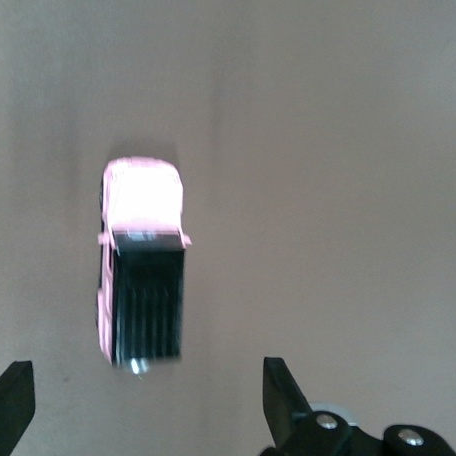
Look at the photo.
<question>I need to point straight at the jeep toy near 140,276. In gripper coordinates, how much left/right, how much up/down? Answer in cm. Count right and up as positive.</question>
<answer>-0.8, 2.9</answer>
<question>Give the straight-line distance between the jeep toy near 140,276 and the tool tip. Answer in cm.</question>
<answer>5.3</answer>
